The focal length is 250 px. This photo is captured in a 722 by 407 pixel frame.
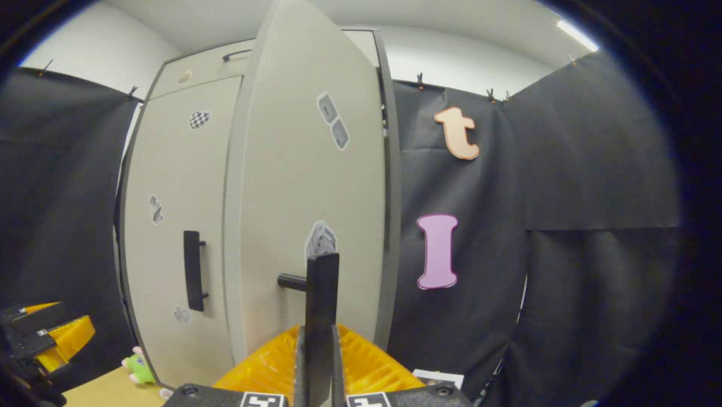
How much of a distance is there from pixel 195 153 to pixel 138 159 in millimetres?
156

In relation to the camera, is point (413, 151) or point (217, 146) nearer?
point (217, 146)

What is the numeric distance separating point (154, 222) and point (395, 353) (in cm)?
96.5

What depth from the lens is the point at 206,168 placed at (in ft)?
1.103

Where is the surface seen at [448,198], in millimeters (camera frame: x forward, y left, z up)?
(889, -335, 29)

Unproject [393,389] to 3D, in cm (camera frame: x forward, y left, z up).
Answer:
(6.5, -1.7, -7.6)

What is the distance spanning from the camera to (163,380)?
0.286 m

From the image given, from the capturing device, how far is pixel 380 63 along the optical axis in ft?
1.243

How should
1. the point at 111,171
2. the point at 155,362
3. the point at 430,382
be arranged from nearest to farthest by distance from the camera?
the point at 155,362 → the point at 430,382 → the point at 111,171

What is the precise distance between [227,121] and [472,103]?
1.051 m

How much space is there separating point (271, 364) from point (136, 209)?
1.508ft

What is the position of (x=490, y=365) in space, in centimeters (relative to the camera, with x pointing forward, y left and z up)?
(82.2, -70.4, -84.4)

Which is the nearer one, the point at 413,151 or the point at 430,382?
the point at 430,382

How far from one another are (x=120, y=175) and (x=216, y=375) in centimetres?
112.3

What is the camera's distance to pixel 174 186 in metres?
0.328

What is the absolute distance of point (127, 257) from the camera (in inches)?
11.90

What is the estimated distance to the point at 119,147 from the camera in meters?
0.720

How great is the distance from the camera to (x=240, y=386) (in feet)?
0.185

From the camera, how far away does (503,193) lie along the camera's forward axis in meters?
0.900

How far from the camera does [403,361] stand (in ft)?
2.632

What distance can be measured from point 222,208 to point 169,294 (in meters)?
0.218

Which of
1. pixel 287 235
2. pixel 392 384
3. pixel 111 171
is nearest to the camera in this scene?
pixel 392 384

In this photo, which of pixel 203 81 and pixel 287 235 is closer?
pixel 287 235
